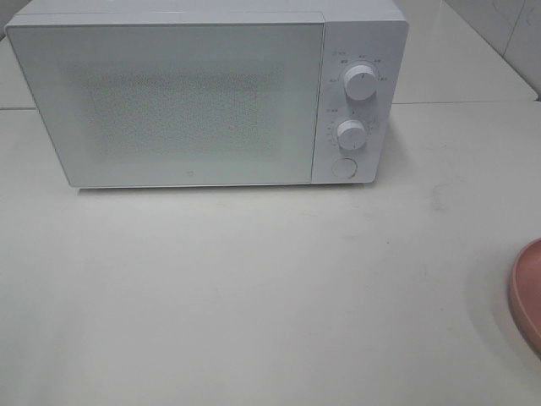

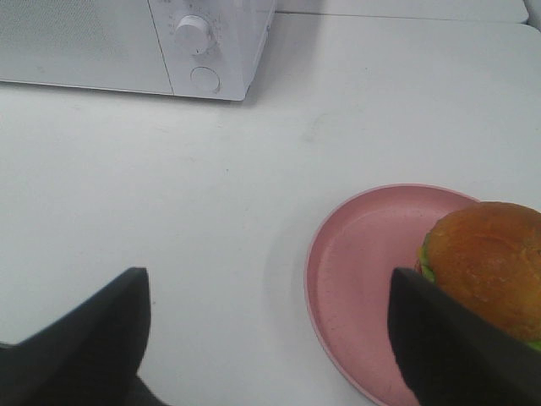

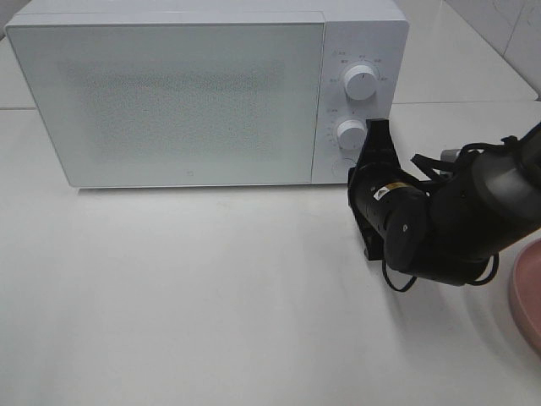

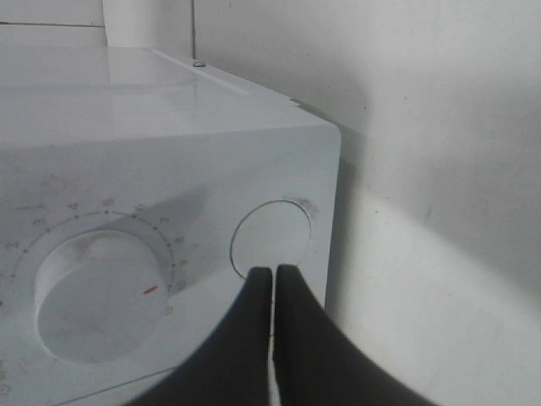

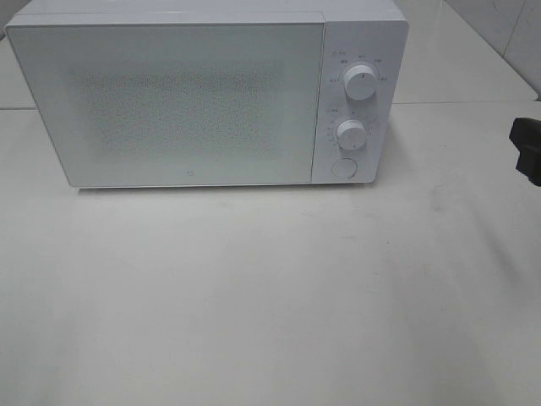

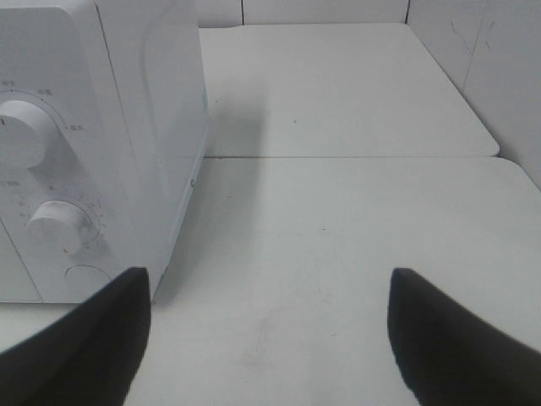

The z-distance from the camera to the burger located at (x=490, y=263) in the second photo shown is 272 millimeters.
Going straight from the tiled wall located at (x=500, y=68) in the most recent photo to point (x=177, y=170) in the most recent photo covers 459 millimeters.
